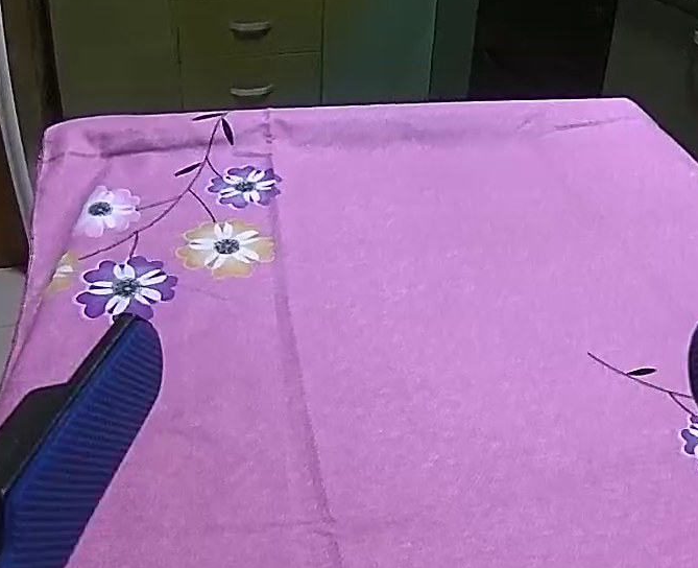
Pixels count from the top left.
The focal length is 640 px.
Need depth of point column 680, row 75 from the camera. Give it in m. 1.062
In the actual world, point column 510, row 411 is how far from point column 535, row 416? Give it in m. 0.015
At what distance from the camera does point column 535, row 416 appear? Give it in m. 0.354
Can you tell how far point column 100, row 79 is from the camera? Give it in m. 1.804
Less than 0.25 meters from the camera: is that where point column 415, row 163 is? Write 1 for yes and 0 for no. 0
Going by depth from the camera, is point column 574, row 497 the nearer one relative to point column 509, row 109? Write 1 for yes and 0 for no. 1
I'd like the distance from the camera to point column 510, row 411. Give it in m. 0.358
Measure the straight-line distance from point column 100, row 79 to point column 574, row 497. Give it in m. 1.877
